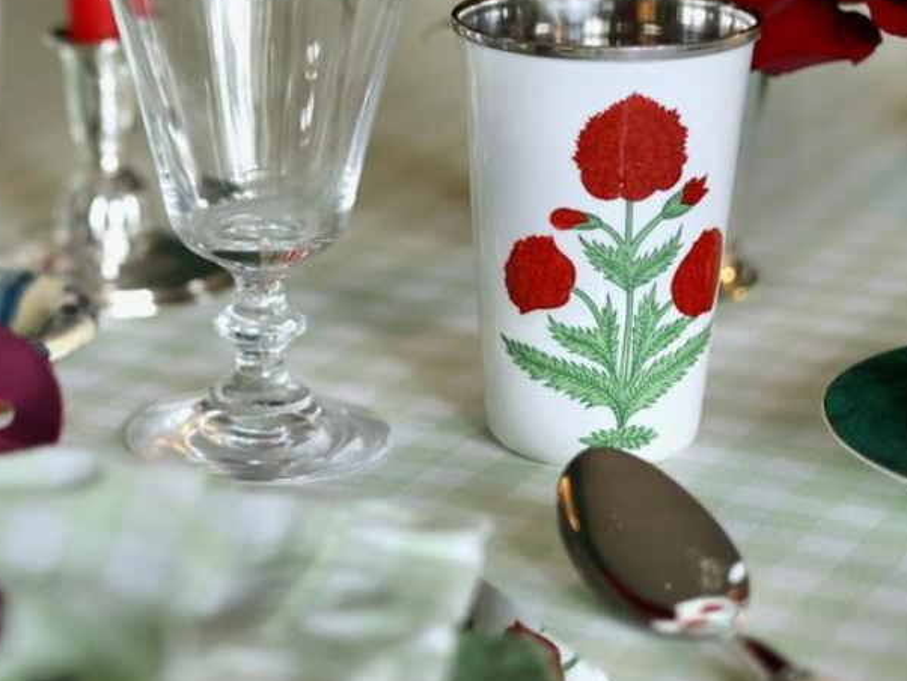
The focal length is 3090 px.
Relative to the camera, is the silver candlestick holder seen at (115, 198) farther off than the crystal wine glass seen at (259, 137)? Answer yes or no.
Yes.
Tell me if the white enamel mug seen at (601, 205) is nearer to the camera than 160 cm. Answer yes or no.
Yes.
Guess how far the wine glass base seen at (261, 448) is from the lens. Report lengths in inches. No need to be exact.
31
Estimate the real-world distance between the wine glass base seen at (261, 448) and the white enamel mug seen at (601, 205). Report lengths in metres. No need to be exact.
0.11
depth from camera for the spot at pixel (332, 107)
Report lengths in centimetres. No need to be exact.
79
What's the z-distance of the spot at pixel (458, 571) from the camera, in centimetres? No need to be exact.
64
